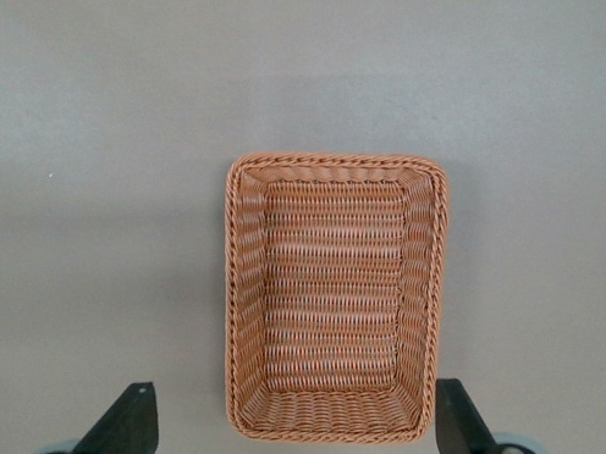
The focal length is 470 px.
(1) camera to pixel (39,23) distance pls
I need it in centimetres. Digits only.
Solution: 56.4
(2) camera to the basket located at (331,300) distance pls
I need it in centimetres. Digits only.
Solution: 59.2
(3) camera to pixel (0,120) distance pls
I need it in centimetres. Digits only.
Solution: 58.6
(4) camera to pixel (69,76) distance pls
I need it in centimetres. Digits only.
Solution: 57.2
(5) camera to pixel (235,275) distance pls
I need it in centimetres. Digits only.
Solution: 54.2
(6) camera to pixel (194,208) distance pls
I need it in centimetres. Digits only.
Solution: 58.8
